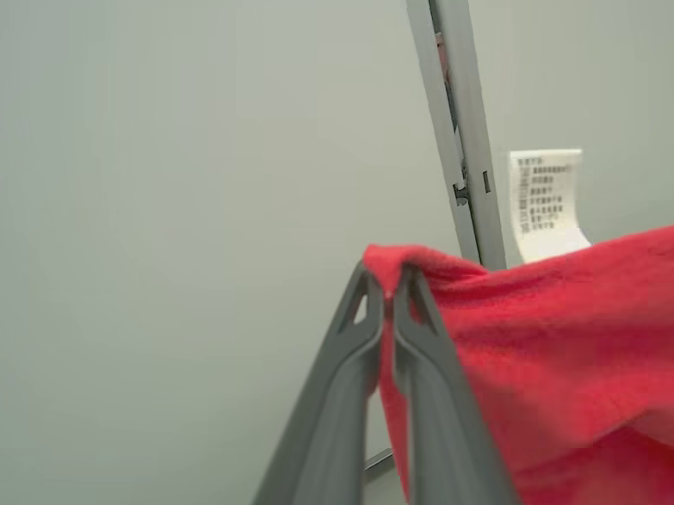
The estimated depth of the point at (562, 33) from the camera is 528 mm.
Measured in 3D, the distance from the point at (88, 413) to the point at (255, 2) is 547 mm.
Of the point at (255, 2) and the point at (287, 199), the one sitting further away is the point at (287, 199).
The point at (88, 413) lies at roughly 570 mm from the camera.
